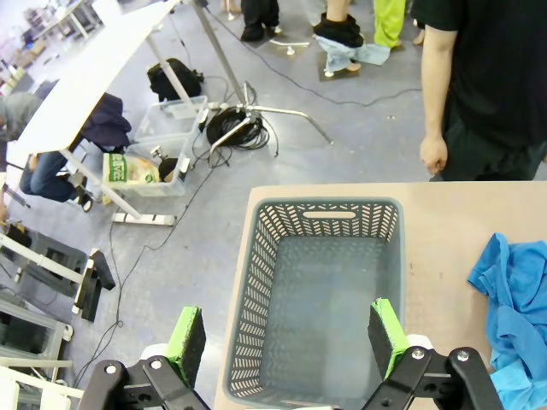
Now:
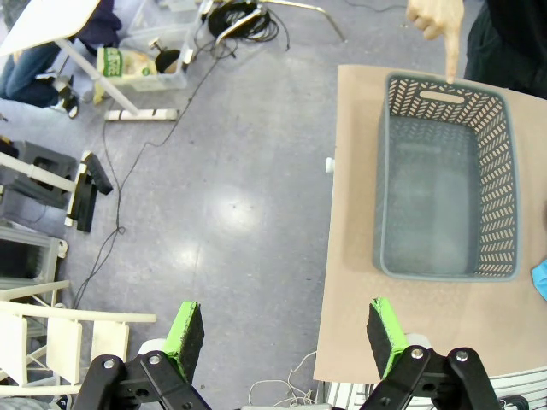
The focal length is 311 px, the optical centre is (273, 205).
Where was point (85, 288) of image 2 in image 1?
[85, 370]
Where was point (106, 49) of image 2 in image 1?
[111, 155]
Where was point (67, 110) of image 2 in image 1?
[82, 205]
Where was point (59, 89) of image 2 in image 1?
[75, 186]
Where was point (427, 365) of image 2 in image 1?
on the gripper
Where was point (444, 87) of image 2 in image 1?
[324, 206]
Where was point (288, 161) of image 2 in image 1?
hidden
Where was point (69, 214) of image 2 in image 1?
[76, 303]
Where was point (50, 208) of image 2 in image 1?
[61, 295]
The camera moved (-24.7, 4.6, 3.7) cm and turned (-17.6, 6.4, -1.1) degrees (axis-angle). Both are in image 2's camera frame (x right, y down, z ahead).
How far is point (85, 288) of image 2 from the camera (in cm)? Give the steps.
In image 1: (85, 370)
Lens distortion: too large to triangulate
Depth by eye ≈ 149.2 cm
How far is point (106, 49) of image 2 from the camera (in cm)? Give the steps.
In image 1: (111, 155)
Lens distortion: too large to triangulate
Depth by eye ≈ 142.5 cm
